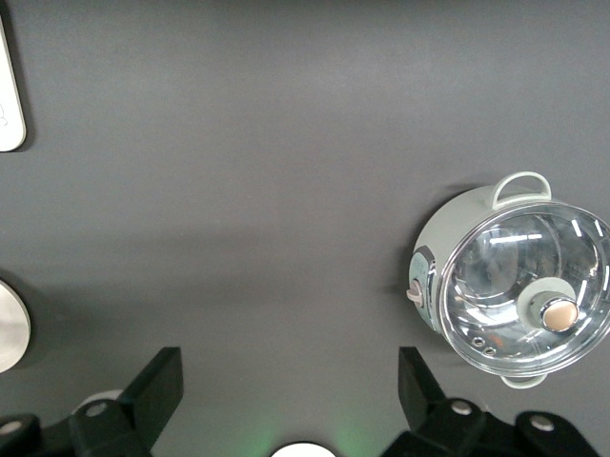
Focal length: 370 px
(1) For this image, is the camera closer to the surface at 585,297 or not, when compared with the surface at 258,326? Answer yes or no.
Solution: Yes
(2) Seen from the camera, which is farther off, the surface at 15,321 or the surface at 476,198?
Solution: The surface at 15,321
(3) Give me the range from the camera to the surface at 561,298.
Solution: Roughly 41.1cm
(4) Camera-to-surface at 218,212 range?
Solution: Roughly 56.9cm
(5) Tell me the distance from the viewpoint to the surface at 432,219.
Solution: Roughly 55.1cm
